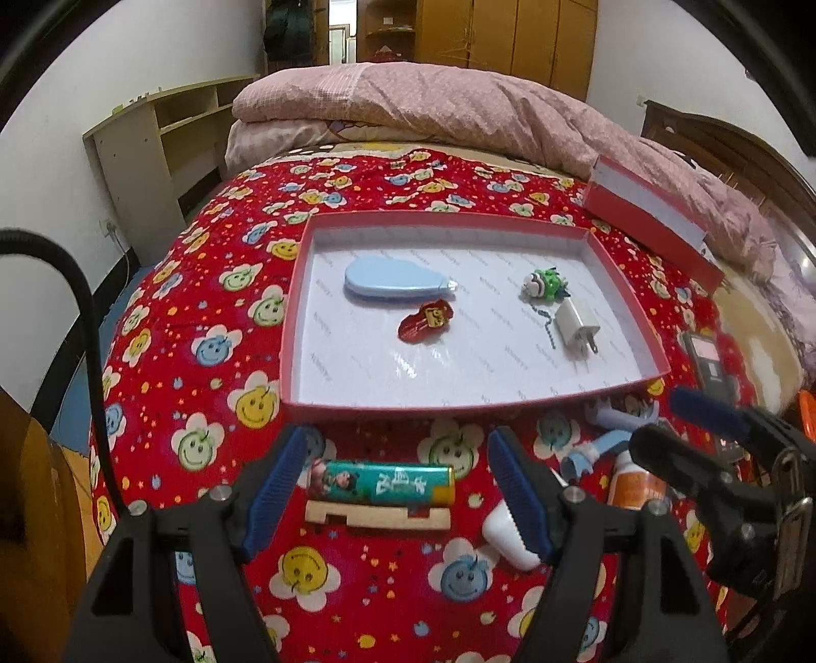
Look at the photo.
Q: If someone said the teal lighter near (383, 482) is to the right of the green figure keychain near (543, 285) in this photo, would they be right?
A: no
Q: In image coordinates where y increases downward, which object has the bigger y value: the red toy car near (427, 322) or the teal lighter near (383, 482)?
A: the teal lighter
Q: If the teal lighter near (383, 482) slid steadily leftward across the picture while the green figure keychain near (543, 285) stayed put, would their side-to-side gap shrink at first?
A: no
